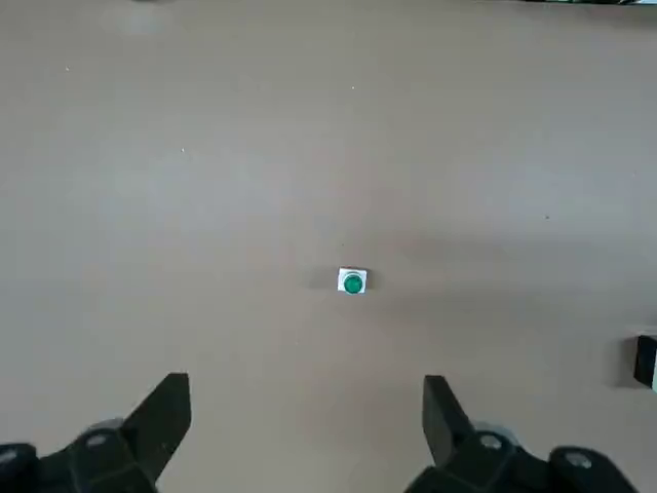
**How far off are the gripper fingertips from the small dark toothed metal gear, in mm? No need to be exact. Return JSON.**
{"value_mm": null}

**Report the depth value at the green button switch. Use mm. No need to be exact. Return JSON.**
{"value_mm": 527}

